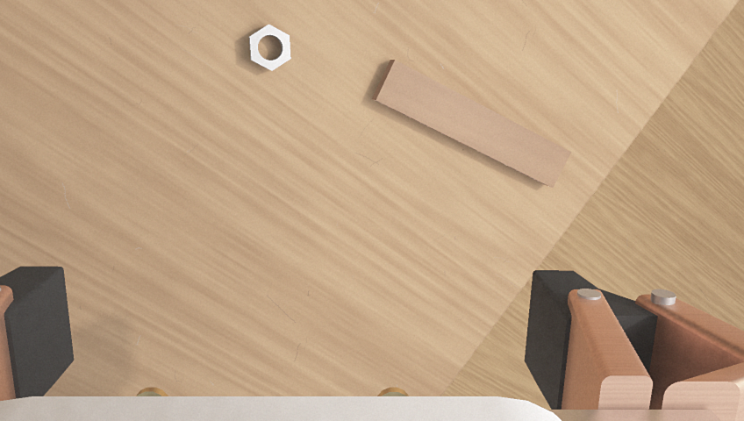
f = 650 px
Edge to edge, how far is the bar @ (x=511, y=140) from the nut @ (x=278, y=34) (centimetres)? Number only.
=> 4.0
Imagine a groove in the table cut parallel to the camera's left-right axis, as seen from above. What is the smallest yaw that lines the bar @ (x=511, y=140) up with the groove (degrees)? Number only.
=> 26
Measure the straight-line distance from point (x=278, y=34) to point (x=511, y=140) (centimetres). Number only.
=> 11.5
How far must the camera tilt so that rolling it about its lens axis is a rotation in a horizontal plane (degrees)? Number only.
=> 19
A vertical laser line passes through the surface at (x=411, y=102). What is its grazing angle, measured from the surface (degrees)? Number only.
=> 90
